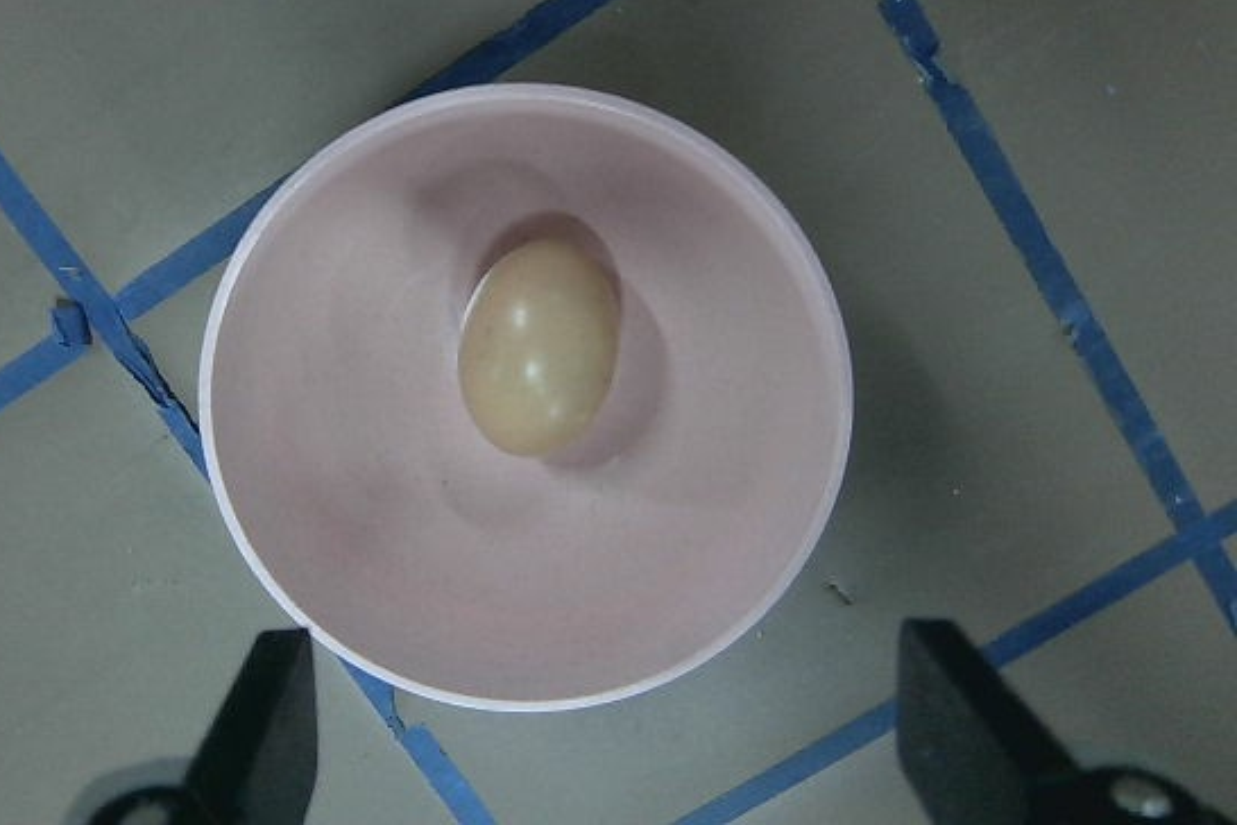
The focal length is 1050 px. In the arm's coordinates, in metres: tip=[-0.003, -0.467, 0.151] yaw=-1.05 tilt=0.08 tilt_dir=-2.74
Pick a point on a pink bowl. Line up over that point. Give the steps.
Pink bowl: at (483, 576)
Where the gripper would land: (571, 431)
Offset right in the image ≈ -0.023 m
Offset up in the image ≈ -0.044 m
Image right, in the arm's axes = (cos(yaw), sin(yaw)) = (cos(-1.05), sin(-1.05)) = (0.498, -0.867)
Image up, in the arm's axes = (-sin(yaw), cos(yaw)) = (0.867, 0.498)
Move = offset right · image right + offset up · image up = -0.023 · (0.498, -0.867) + (-0.044) · (0.867, 0.498) = (-0.050, -0.002) m
Goal = tip + move = (-0.003, -0.467) + (-0.050, -0.002) = (-0.053, -0.469) m
Length of the move = √((-0.050)² + (-0.002)²) = 0.050 m
Lined up before the move (within 0.02 m)? 0.050 ≥ 0.02, so no
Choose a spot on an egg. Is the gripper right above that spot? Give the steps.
Egg: at (540, 325)
Where the gripper would land: (571, 431)
Offset right in the image ≈ -0.007 m
Offset up in the image ≈ 0.027 m
Image right, in the arm's axes = (cos(yaw), sin(yaw)) = (cos(-1.05), sin(-1.05)) = (0.498, -0.867)
Image up, in the arm's axes = (-sin(yaw), cos(yaw)) = (0.867, 0.498)
Move = offset right · image right + offset up · image up = -0.007 · (0.498, -0.867) + 0.027 · (0.867, 0.498) = (0.020, 0.020) m
Goal = tip + move = (-0.003, -0.467) + (0.020, 0.020) = (0.017, -0.447) m
Length of the move = √(0.020² + 0.020²) = 0.028 m
Lined up (within 0.02 m)? 0.028 ≥ 0.02, so no
